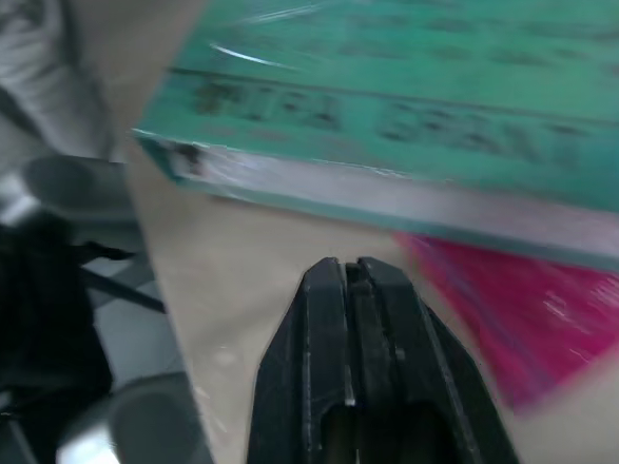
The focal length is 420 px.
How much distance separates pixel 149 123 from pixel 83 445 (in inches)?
9.22

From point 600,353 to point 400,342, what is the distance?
8.4 centimetres

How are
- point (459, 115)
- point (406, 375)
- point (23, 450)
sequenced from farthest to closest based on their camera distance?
point (23, 450) → point (459, 115) → point (406, 375)

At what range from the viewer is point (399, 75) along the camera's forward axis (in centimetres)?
13.0

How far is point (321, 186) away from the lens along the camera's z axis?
134 millimetres

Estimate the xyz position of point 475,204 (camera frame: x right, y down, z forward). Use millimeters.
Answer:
(45, -8, 114)

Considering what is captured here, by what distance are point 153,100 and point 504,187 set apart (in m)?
0.12

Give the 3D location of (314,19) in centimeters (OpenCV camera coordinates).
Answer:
(0.2, -7.8, 15.0)

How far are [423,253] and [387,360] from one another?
0.08m

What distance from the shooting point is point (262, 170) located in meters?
0.14

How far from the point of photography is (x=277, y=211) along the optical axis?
0.529 feet

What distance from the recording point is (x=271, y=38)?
0.470 feet

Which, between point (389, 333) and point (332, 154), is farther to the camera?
point (332, 154)

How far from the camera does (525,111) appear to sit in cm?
11.5

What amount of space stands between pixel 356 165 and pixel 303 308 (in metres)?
0.06

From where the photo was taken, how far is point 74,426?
0.28 meters

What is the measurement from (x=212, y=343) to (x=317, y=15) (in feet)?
0.41

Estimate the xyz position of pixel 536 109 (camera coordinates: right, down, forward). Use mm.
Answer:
(63, -34, 115)

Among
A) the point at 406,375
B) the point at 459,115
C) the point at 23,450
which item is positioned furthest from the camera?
the point at 23,450

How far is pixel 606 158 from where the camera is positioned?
0.10 m

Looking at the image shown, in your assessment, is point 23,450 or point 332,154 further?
point 23,450

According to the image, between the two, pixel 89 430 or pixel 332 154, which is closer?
pixel 332 154

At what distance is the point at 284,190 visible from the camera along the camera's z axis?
144mm
